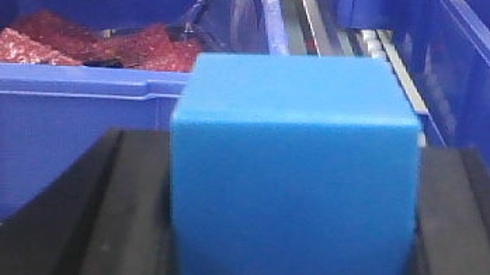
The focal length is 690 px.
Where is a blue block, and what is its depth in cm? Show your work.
Pixel: (296, 149)
Endpoints: (173, 194), (414, 199)
Size in pixels = √((414 - 173)² + (199 - 194)²) = 241 px
Real size ≈ 3.3 cm
Depth = focal length · real size / size in pixels = 690 · 3.3 / 241 = 9.4 cm
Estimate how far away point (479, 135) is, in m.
0.717
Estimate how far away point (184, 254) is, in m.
0.098
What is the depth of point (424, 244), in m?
0.090
